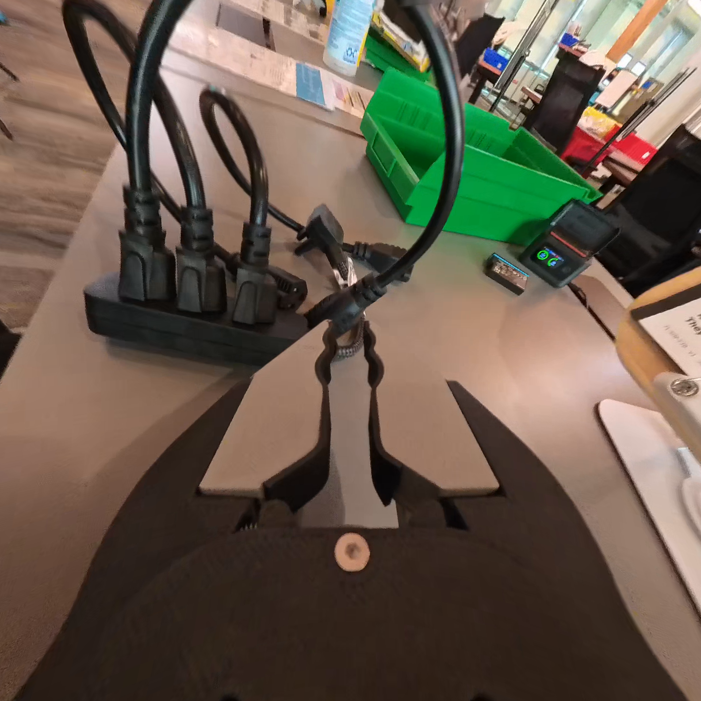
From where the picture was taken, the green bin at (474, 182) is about 34.7 cm away.
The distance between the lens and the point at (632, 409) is 31.1 cm.
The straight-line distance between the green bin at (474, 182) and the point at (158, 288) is 35.4 cm.
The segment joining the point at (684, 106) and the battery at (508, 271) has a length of 760.9 cm.
